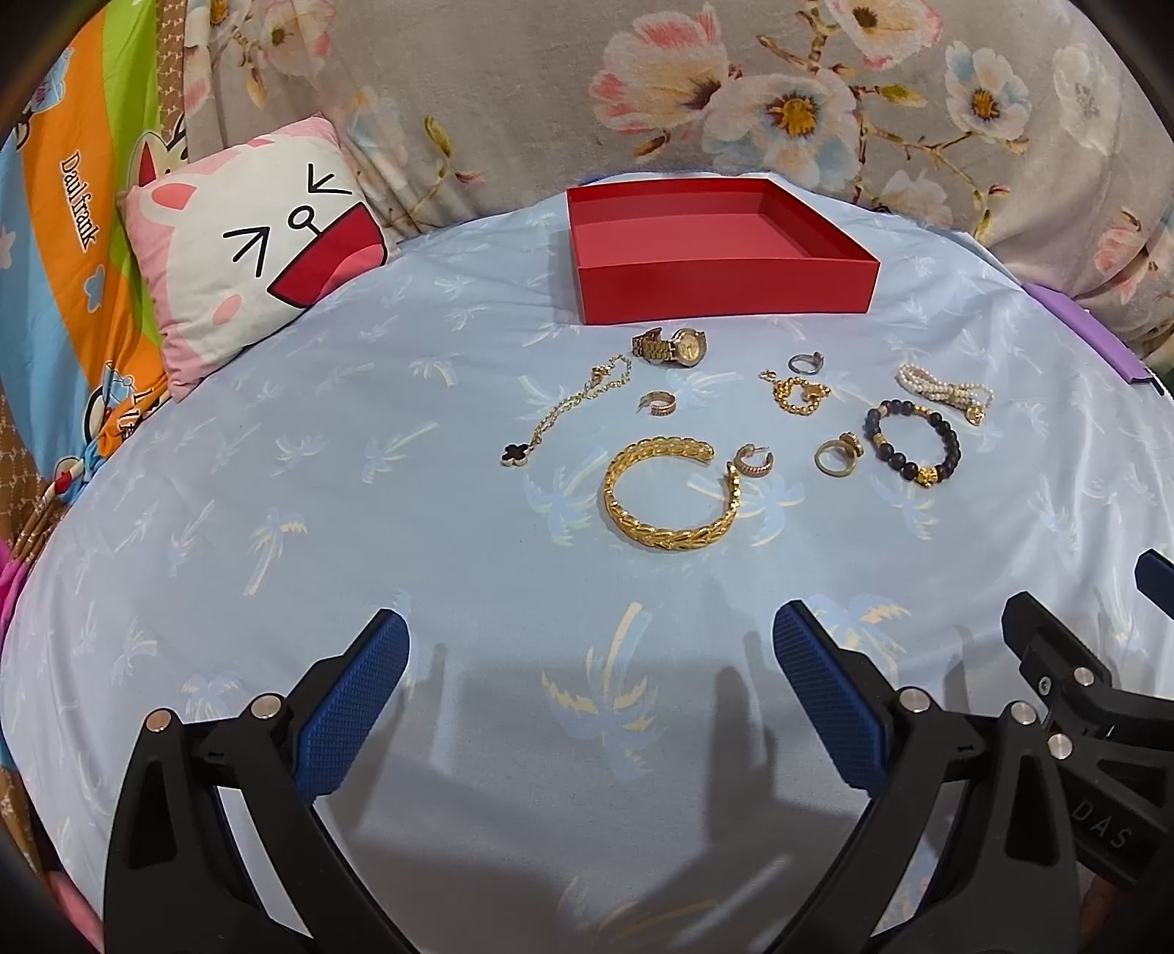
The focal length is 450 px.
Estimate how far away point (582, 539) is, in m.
0.17
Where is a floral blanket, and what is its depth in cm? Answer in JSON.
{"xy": [660, 95], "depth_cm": 40.7}
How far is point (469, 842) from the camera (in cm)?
9.4
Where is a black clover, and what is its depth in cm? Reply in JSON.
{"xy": [565, 411], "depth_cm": 23.9}
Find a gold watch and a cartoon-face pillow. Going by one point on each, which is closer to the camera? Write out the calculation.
Gold watch: at (672, 345), depth ~ 25.4 cm
Cartoon-face pillow: at (250, 249), depth ~ 36.9 cm
Compare the depths: 25.4 < 36.9
Closer: gold watch
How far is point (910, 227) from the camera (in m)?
0.40
